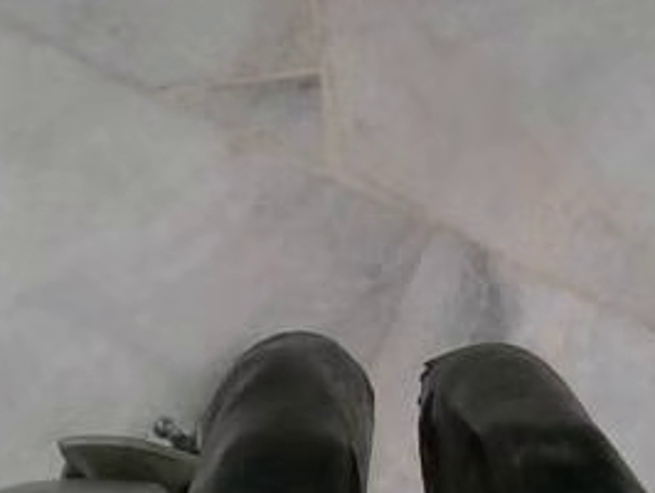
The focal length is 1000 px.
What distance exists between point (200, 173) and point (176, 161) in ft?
0.06

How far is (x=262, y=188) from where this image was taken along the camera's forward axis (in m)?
0.65

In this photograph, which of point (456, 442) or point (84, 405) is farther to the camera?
point (84, 405)

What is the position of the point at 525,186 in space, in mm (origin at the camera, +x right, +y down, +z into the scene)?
(127, -38, 644)

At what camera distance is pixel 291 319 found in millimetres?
648

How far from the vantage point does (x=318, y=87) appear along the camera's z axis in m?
0.65

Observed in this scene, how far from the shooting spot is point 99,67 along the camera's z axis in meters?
0.66

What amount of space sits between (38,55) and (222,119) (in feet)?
0.42

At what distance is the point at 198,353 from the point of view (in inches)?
25.55

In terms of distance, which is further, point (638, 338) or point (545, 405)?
point (638, 338)

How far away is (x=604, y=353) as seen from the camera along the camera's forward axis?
0.64m

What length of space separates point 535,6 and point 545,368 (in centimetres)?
59.2

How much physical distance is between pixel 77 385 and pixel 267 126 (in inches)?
8.22

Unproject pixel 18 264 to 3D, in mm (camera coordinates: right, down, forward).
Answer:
(-202, 13, 656)

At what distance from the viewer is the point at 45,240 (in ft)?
2.15

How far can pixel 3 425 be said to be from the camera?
2.143 feet

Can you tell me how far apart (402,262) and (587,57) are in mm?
177

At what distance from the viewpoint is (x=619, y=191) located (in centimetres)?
64.1

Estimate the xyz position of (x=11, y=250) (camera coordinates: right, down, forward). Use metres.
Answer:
(-0.207, 0.004, 0.656)

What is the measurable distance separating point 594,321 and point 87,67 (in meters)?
0.37
